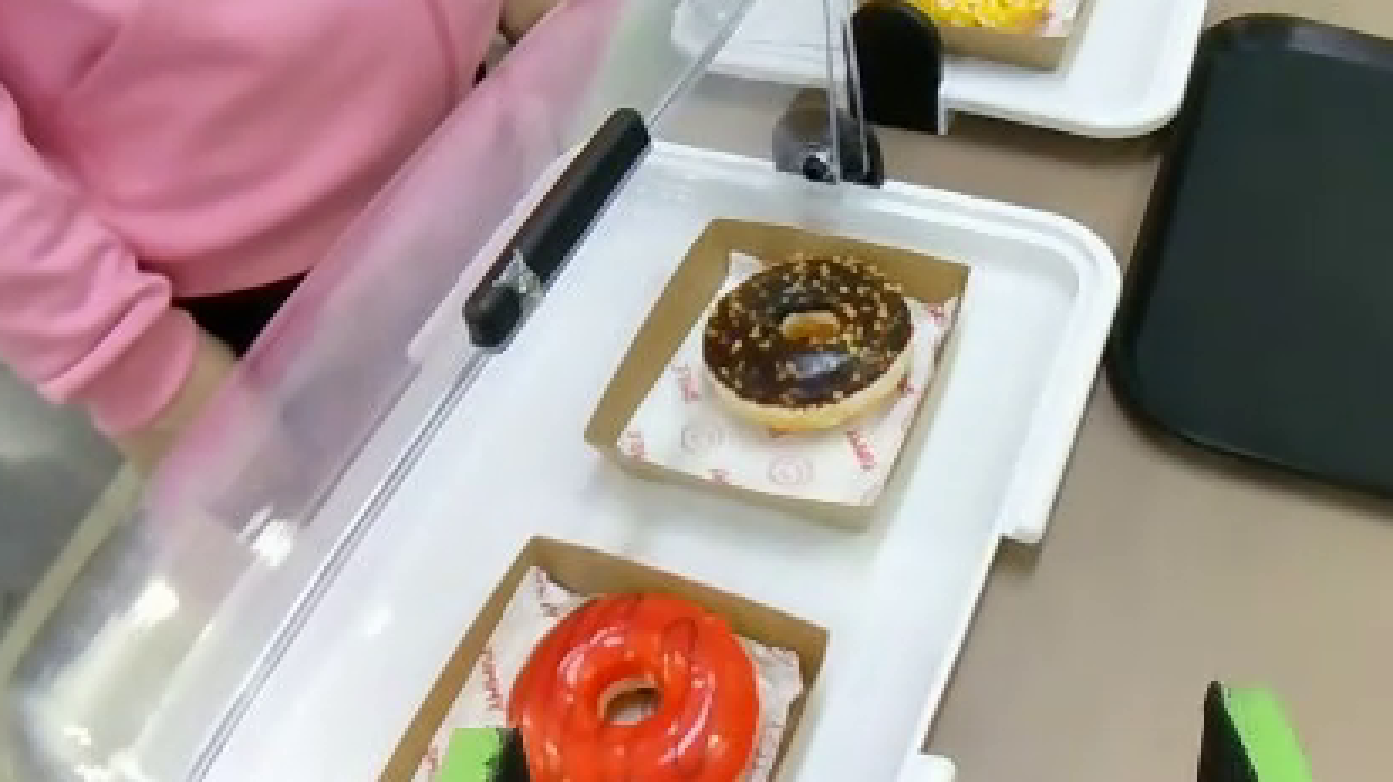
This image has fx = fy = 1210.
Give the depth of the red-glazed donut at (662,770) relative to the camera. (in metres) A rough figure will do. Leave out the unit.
0.41
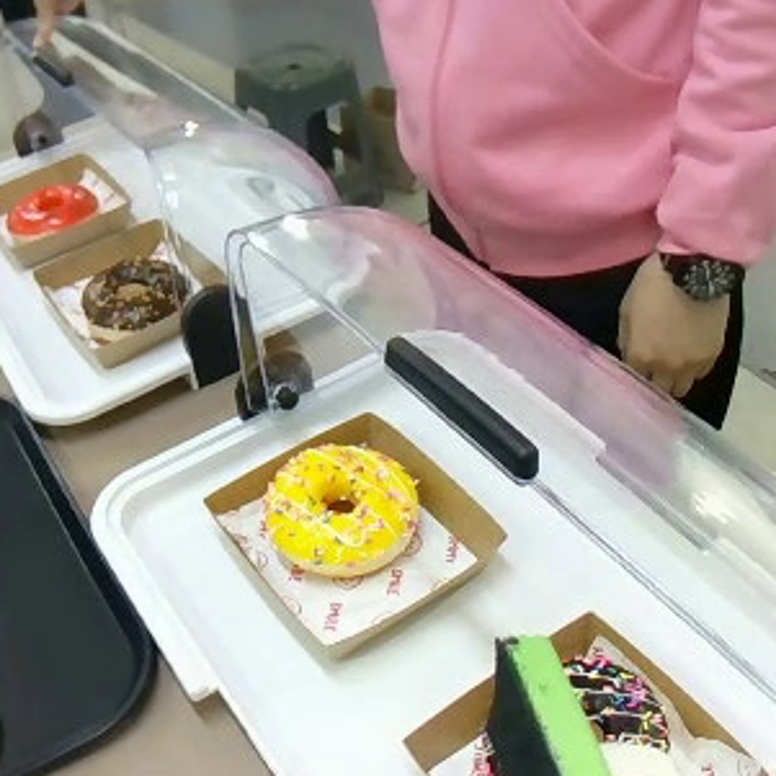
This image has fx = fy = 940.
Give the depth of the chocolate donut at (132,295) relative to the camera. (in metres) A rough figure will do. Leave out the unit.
0.74
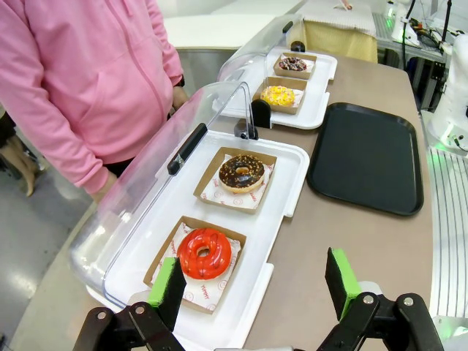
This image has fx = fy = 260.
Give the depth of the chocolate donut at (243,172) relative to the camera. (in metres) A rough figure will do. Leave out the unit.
0.54
